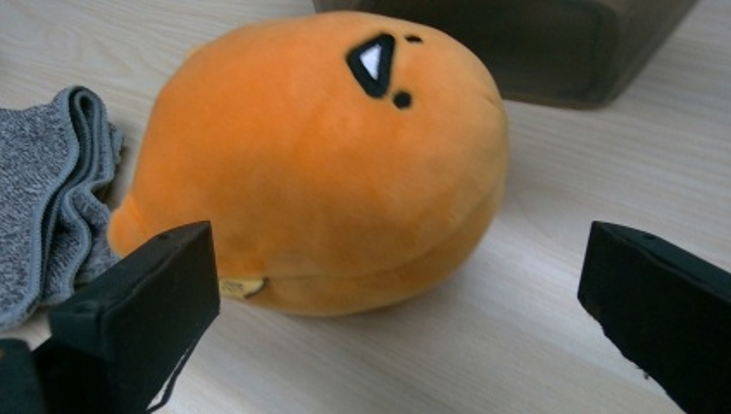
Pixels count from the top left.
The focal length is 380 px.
From the camera's viewpoint, the closer of pixel column 174, row 395 and pixel column 374, row 283 is pixel column 374, row 283.
Ranking pixel column 581, row 375 and the toy @ column 319, row 163 by depth, the farther comes out as pixel column 581, row 375.
The estimated distance from pixel column 174, row 395 to the toy @ column 319, row 163 is 12.9 cm.
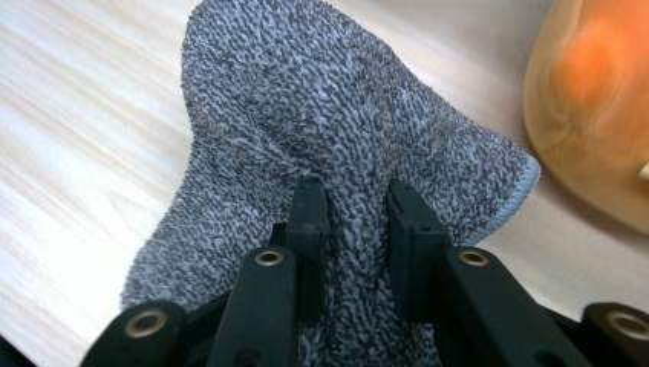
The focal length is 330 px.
From the camera's viewpoint, the closer of the cloth @ column 306, row 138 and pixel column 508, row 98 is the cloth @ column 306, row 138.
Ranking pixel column 104, row 74 and pixel column 631, row 118 by depth, the farther comes out as pixel column 104, row 74.
The estimated distance from pixel column 508, row 98 to the cloth @ column 306, row 138 is 13.5 cm.
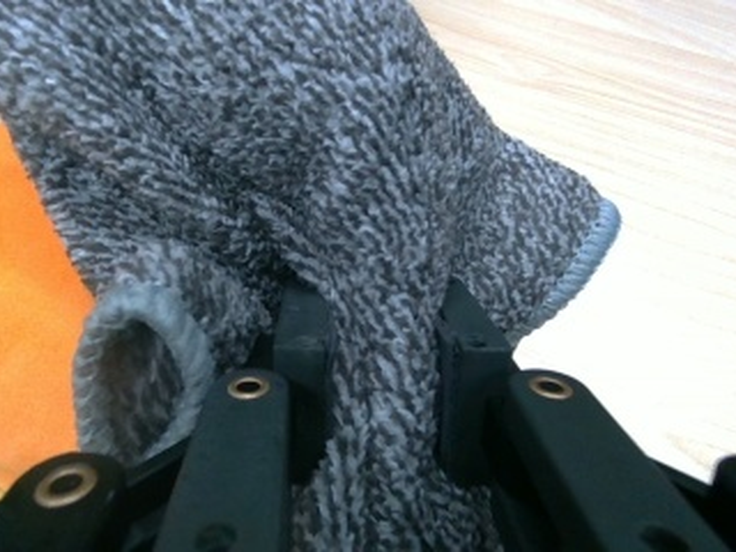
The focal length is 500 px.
From the camera's viewpoint, the closer of pixel column 219, row 523 and the grey cloth @ column 300, row 196 is pixel column 219, row 523.
Ranking pixel column 318, row 270 and pixel column 656, row 350 by depth, the farther comes out as pixel column 656, row 350.
The estimated distance from the grey cloth @ column 300, row 196 to pixel column 686, row 49 is 29.7 cm.
